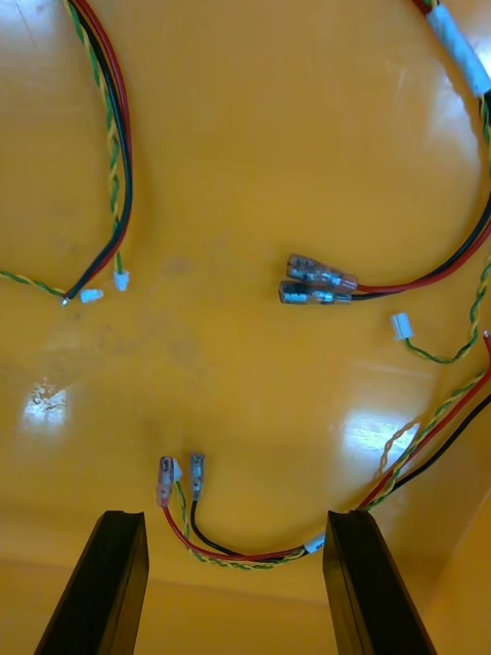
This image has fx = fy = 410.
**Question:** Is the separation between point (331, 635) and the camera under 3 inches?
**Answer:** no

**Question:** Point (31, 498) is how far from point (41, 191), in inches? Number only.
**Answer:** 5.0

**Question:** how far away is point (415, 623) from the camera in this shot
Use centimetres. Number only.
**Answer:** 7.2

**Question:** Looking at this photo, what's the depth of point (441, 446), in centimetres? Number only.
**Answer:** 15.4

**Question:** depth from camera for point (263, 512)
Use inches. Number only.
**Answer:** 6.7

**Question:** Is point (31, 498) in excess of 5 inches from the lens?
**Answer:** yes

